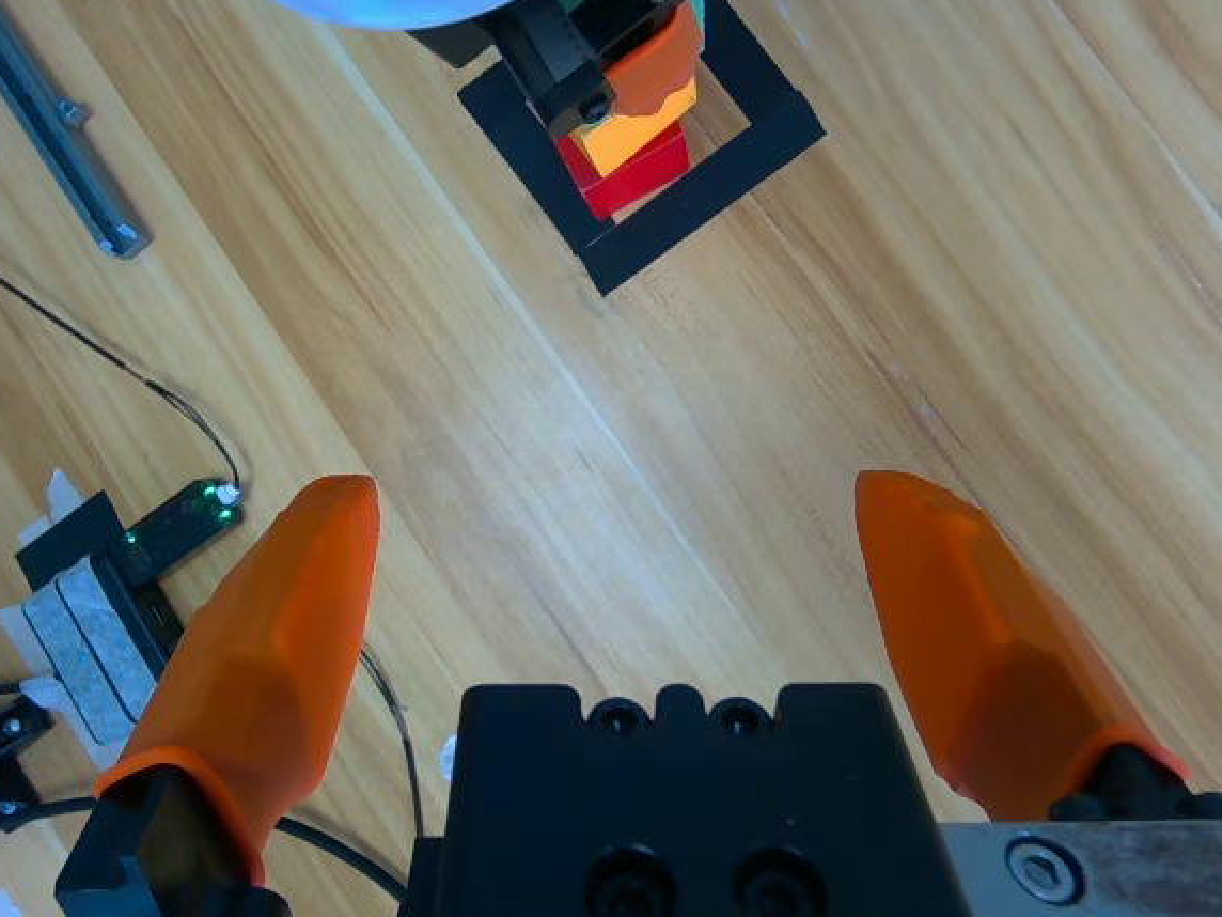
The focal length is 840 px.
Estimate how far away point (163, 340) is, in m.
0.358
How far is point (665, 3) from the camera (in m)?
0.160
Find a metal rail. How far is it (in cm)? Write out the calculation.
Pixel: (30, 99)
Edges: (5, 100), (48, 71)
Size in the image = sqrt((48 - 5)**2 + (100 - 71)**2) = 52 px
Real size ~ 2.3 cm
Distance = focal length * real size / size in the image = 840 * 2.3 / 52 = 37.2 cm
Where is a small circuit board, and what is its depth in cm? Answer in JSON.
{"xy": [182, 522], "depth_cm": 34.5}
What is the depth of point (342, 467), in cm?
34.6
